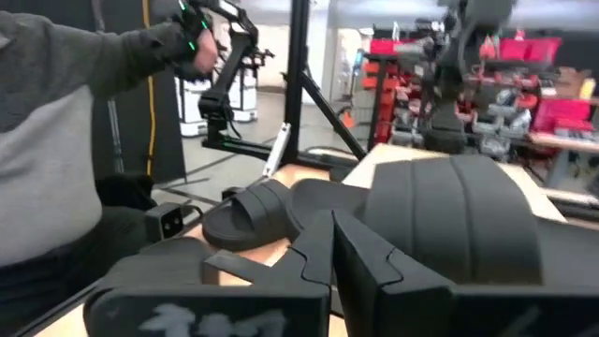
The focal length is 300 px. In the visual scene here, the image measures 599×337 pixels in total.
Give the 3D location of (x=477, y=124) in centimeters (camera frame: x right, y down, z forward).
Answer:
(112.2, -28.1, 189.8)

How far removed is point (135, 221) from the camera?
2.666ft

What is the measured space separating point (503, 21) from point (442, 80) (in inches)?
4.71

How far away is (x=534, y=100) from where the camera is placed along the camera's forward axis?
178.5 cm

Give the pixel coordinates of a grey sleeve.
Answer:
[114, 62]

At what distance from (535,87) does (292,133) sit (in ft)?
5.918

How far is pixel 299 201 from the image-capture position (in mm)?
205

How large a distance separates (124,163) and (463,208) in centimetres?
229.9

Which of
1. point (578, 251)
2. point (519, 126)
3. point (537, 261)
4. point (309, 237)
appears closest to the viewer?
point (309, 237)

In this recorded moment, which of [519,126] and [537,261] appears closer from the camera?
[537,261]

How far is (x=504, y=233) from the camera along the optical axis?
0.436 feet

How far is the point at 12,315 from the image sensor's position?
0.552 meters

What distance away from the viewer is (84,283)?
0.681 m

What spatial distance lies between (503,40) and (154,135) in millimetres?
2392

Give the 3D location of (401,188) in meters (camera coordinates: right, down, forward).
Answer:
(0.054, 0.010, 0.162)

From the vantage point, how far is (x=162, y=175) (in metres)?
2.359

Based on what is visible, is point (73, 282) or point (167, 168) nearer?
point (73, 282)

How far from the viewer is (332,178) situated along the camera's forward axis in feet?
2.297
